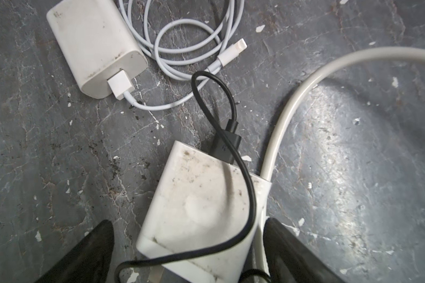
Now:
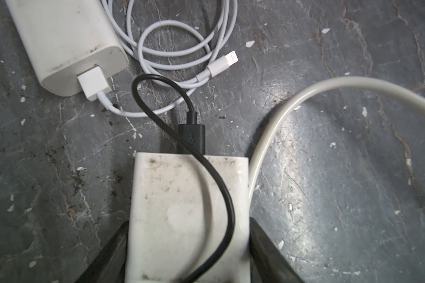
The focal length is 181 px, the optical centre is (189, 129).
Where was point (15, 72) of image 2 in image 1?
[62, 83]
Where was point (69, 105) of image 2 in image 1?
[103, 105]
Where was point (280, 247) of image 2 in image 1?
[301, 224]
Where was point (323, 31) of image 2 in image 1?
[342, 2]
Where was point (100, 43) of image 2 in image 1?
[122, 50]
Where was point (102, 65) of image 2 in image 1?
[126, 68]
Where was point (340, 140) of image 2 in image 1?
[366, 116]
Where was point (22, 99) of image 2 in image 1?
[69, 104]
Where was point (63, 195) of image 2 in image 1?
[104, 179]
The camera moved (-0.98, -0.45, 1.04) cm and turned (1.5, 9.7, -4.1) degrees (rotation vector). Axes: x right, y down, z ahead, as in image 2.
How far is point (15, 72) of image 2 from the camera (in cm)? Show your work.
In image 1: (62, 83)
Lens distortion: small, but non-square pixels can throw off triangulation
Depth ≈ 11.5 cm
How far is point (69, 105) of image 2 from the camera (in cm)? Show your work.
In image 1: (103, 105)
Lens distortion: small
Without the rotation = (103, 105) rotated by (-1.5, -9.7, 4.1) degrees = (64, 100)
Disparity in x = 64 - 69 = -5 px, too small to triangulate
Depth ≈ 11.4 cm
